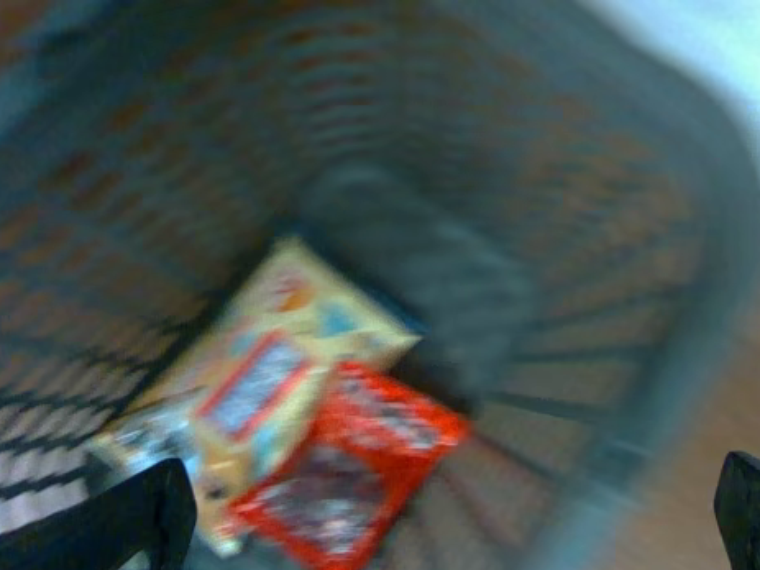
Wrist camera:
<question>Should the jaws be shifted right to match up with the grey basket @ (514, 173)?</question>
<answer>Yes</answer>
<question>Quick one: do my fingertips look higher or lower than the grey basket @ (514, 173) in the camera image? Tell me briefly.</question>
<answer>The fingertips are lower in the camera image.</answer>
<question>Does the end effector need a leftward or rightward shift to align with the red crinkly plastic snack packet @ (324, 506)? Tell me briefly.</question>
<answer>Looks like left.</answer>
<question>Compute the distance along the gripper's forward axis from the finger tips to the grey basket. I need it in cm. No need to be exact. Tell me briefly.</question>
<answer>28 centimeters in the pointing direction.</answer>
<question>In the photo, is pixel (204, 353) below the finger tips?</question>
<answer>No.</answer>
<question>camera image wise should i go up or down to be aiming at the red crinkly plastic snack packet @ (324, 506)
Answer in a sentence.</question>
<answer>The gripper should go down.</answer>
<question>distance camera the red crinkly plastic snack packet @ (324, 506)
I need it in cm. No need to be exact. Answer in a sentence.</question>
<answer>That's 40 centimeters.</answer>
